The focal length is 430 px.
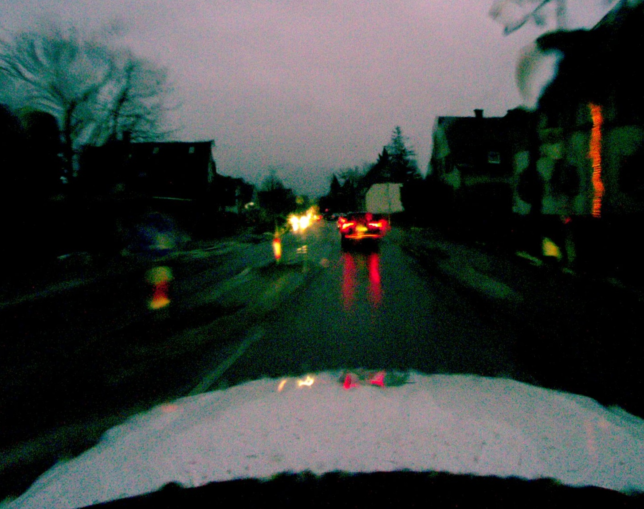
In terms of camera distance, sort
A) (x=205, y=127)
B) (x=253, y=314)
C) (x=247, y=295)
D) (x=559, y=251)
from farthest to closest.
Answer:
1. (x=559, y=251)
2. (x=247, y=295)
3. (x=253, y=314)
4. (x=205, y=127)

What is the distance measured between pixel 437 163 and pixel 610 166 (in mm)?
26782

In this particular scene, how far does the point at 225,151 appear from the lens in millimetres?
5769

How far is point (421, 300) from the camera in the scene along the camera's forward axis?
7472 millimetres

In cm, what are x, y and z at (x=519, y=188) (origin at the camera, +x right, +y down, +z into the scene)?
(1124, -365, 2329)

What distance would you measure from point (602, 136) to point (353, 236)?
35.5 ft

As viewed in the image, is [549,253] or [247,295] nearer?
[247,295]

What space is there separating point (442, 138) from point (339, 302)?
35.7 meters

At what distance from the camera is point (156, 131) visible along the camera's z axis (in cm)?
2232

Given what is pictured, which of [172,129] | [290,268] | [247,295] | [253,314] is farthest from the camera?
[172,129]

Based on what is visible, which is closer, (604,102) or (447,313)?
(447,313)

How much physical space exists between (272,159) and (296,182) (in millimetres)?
919

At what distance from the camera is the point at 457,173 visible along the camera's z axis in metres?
35.8

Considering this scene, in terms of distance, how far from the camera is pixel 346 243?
18.9 metres

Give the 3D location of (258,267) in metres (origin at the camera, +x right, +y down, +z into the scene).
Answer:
(-1.73, 0.32, 12.21)

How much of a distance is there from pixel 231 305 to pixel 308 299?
152cm

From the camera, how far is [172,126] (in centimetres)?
2211

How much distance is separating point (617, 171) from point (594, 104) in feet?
9.03

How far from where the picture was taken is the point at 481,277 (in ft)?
31.1

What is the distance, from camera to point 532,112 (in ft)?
68.1

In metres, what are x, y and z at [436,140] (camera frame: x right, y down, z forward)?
(11.20, -11.09, 40.73)

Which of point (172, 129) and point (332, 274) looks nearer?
point (332, 274)

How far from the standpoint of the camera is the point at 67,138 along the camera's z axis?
2181 centimetres
